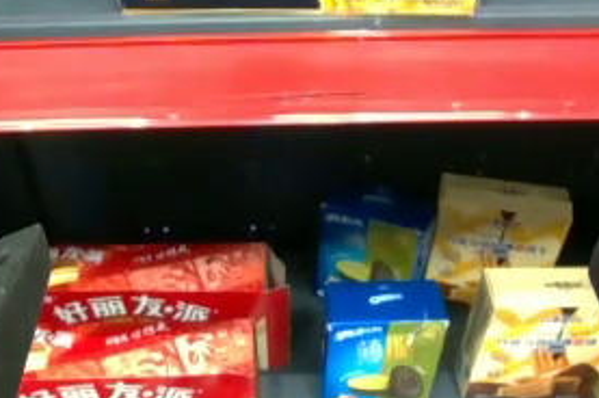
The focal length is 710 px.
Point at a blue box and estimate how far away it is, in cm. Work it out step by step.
Position in the image: (388, 316)
Opposite edges: (327, 350), (442, 350)
Span in pixels = 442 − 327 = 115 px
Physical span ≈ 9.7 cm
Depth = focal length × physical span ÷ span in pixels = 710 × 9.7 ÷ 115 = 59.9 cm
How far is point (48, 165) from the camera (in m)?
0.71
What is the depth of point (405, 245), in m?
0.67
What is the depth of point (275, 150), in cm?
70.7
